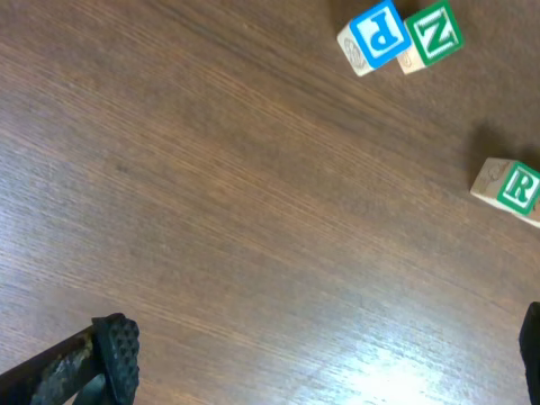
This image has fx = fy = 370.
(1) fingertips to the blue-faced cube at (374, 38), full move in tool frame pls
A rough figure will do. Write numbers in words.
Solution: Three centimetres to the right / six centimetres up / sixteen centimetres forward.
